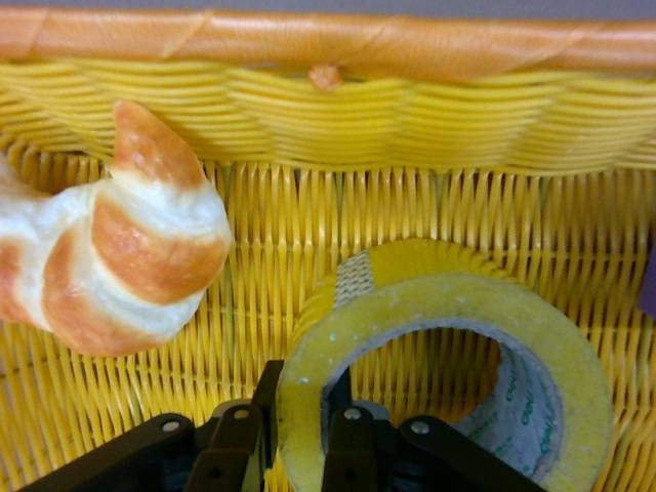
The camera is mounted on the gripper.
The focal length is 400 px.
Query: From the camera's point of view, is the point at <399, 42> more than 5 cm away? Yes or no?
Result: yes
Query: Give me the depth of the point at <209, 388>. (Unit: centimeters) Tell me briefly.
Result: The point at <209, 388> appears at a camera distance of 18.6 cm.
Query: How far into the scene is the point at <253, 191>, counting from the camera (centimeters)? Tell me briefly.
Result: The distance between the lens and the point at <253, 191> is 16.5 cm.
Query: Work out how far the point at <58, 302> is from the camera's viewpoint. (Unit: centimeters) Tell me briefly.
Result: Relative to the camera, the point at <58, 302> sits at a depth of 12.6 cm.
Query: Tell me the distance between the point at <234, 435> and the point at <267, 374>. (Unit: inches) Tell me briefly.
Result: Measured in 3D, the distance from the point at <234, 435> to the point at <267, 374> is 1.6 in.
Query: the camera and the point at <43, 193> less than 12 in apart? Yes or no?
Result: yes
